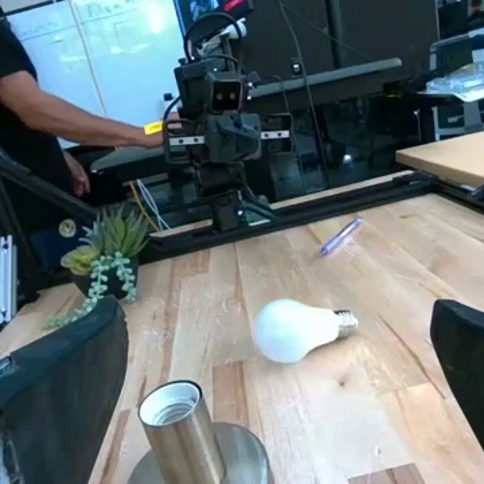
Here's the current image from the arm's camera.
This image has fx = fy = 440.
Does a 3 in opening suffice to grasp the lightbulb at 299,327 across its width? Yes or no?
Yes.
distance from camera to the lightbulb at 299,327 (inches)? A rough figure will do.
Around 15 in.
